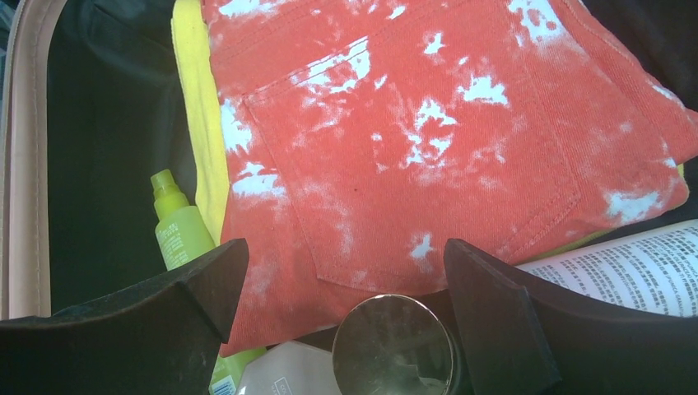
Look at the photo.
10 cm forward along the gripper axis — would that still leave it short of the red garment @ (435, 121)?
No.
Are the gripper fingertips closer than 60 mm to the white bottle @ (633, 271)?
No.
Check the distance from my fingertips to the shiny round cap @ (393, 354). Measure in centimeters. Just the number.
5.4
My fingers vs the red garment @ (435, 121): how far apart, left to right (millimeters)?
right by 48
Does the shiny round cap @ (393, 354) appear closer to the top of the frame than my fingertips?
No.
